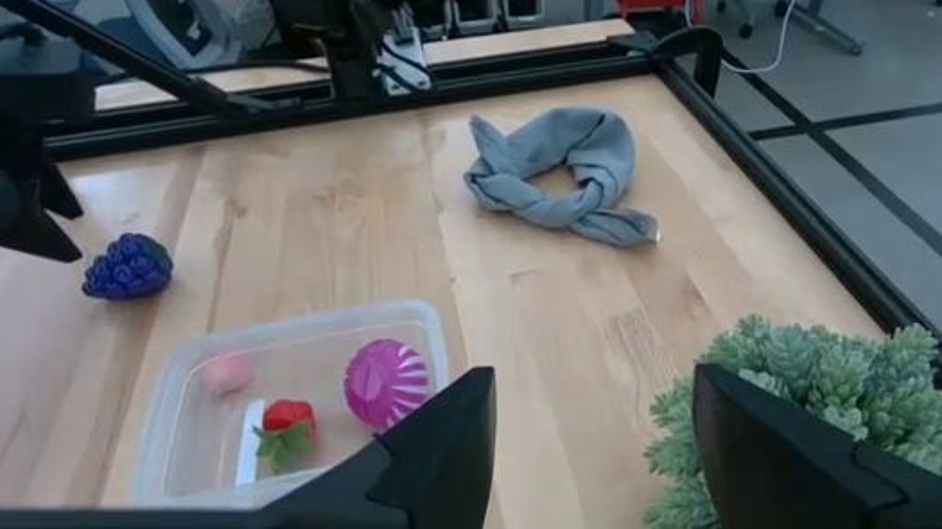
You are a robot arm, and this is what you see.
Would pulling the green plant to the right bring it closer to the centre of the photo?

No.

Taking horizontal pixel position as a number rising toward the right, does the green plant score lower than the small strawberry at pixel (286,436)?

No.

Towing the small strawberry at pixel (286,436) and the green plant away from the lens together, is the green plant the trailing one?

Yes.

Relative to the small strawberry at pixel (286,436), is a rightward gripper move in the camera view a move toward or away from it?

Away from.

If a cord tied at the lens exactly reached the small strawberry at pixel (286,436), would it be too short for the green plant?

No.

